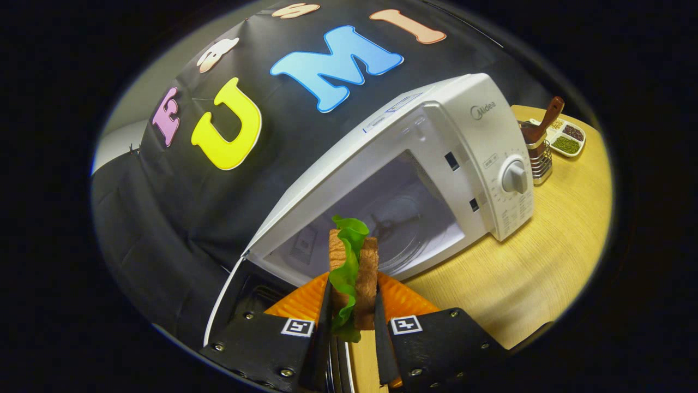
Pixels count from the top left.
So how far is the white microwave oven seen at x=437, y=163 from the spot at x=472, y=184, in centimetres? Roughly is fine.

~5 cm.

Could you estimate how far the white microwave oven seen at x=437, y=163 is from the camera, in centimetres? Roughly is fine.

~15 cm.

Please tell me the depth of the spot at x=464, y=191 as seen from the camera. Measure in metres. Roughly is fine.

~0.17 m.

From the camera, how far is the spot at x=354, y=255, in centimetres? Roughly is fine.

~12 cm.

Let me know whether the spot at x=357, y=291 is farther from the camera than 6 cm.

Yep.

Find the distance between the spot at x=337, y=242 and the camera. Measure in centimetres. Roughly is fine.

~13 cm.

